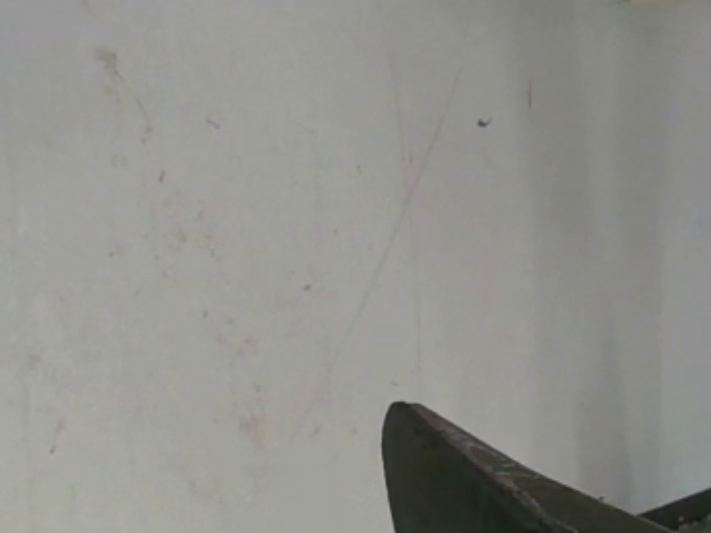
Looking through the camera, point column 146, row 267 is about 0.358 m away.
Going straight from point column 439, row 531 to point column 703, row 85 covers 0.639 m.
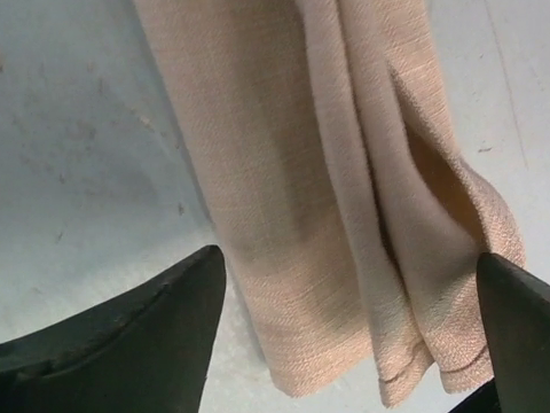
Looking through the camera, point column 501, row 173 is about 0.202 m away.
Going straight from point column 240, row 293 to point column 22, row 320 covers 0.067 m.
